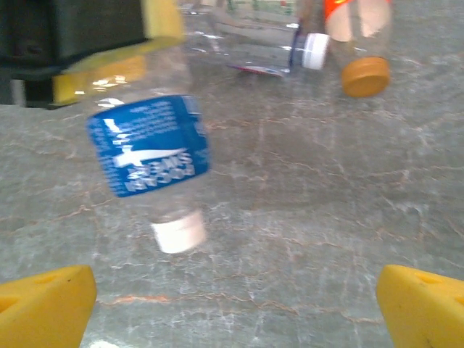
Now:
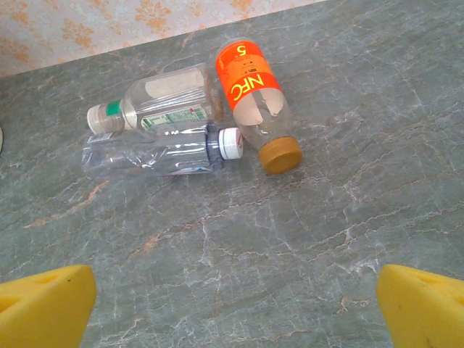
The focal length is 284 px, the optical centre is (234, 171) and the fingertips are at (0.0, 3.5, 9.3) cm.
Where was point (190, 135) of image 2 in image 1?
[278, 29]
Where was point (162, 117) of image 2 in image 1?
[248, 2]
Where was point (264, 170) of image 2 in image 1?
[340, 90]
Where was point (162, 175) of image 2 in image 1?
[231, 66]
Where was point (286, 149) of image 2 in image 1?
[376, 71]
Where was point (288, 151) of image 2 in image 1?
[379, 74]
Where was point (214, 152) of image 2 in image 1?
[296, 55]
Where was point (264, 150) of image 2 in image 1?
[350, 67]
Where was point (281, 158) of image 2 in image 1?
[368, 79]
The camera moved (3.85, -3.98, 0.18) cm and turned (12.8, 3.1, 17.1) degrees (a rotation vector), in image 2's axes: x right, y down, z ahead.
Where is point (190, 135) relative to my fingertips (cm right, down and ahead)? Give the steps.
In image 1: (278, 29)
Lens distortion: small
Without the rotation = (278, 29) rotated by (-12.8, -3.1, -17.1) degrees = (229, 97)
Disparity in x = 229 - 190 = 39 px
Pixels from centre = 229 - 234 = -5 px
Depth = (focal length · move right - pixels from centre · move ahead) / disparity = (284 · 3.85 - (-5) · 0.18) / 39 = (1093.4 - (-0.9)) / 39 = 1094.3 / 39 = 28.1 cm
Right of the camera = (x - centre x) · depth / focal length = (190 - 234) · 28.1 / 284 = -4.4 cm
Down from the camera = (y - centre y) · depth / focal length = (135 - 171) · 28.1 / 284 = -3.6 cm
Offset = (right, down, depth) - fingertips = (-4.4, -3.6, 28.1) - (0.0, 3.5, 9.3) = (-4.4, -7.1, 18.8) cm
Would closing now pinch that exact spot? no
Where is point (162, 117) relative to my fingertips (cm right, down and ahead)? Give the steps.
In image 1: (248, 2)
Lens distortion: small
Without the rotation = (248, 2) rotated by (-12.8, -3.1, -17.1) degrees = (195, 83)
Disparity in y = 83 - 117 = -34 px
Pixels from centre = 83 - 171 = -88 px
Depth = (focal length · move down - pixels from centre · move ahead) / disparity = (284 · (-3.98) - (-88) · 0.18) / (-34) = (-1130.32 - (-15.84)) / (-34) = -1114.48 / (-34) = 32.8 cm
Right of the camera ≈ -8.5 cm
Down from the camera ≈ -6.3 cm
Offset = (right, down, depth) - fingertips = (-8.5, -6.3, 32.8) - (0.0, 3.5, 9.3) = (-8.5, -9.8, 23.5) cm
Would closing now pinch that exact spot? no
